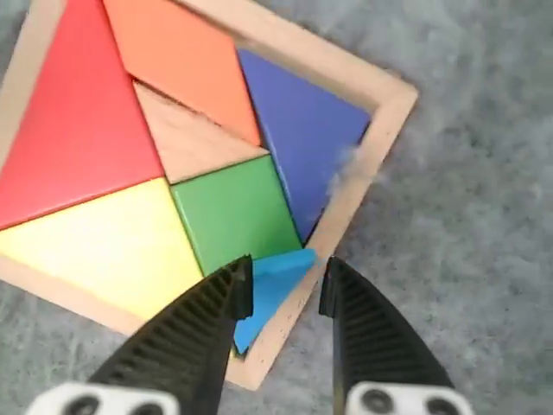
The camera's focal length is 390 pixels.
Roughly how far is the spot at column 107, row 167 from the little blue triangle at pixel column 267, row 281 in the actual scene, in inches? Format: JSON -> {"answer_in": 3}
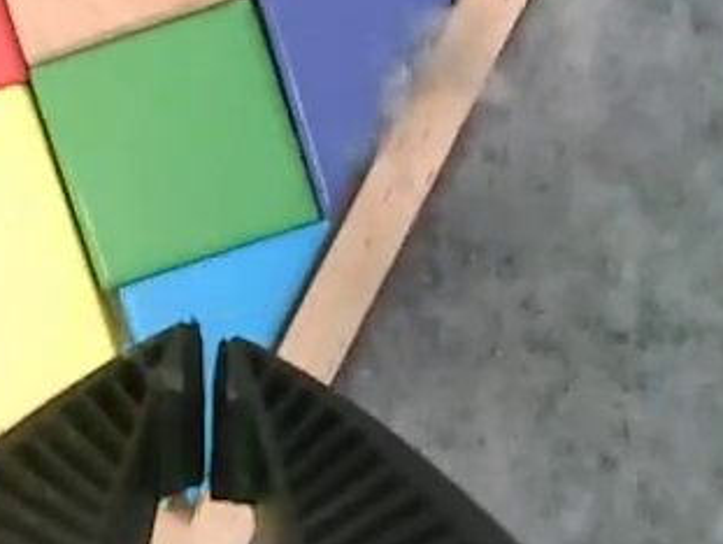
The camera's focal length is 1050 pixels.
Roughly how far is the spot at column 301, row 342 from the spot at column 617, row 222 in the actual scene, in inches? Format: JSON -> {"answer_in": 2}
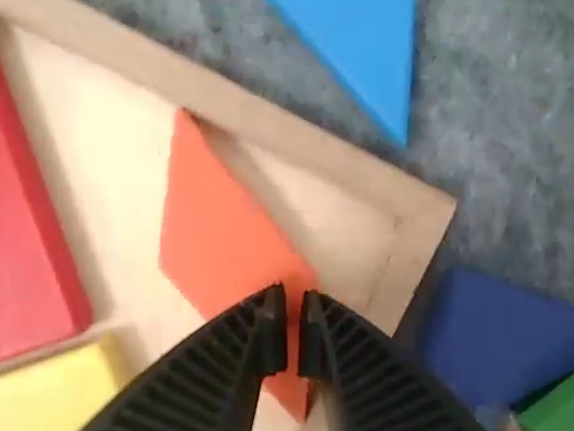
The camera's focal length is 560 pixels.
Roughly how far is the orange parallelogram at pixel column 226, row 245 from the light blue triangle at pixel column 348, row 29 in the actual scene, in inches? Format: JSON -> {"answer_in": 2}
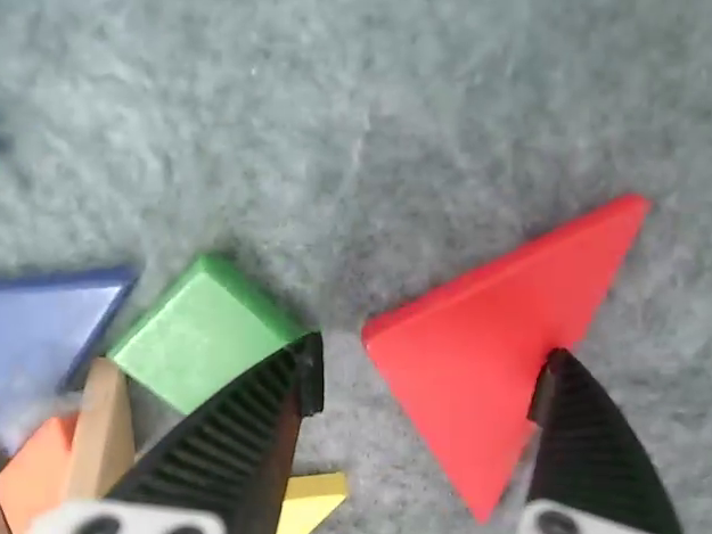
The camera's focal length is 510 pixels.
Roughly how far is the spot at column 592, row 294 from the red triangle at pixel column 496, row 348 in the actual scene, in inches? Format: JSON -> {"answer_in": 1}
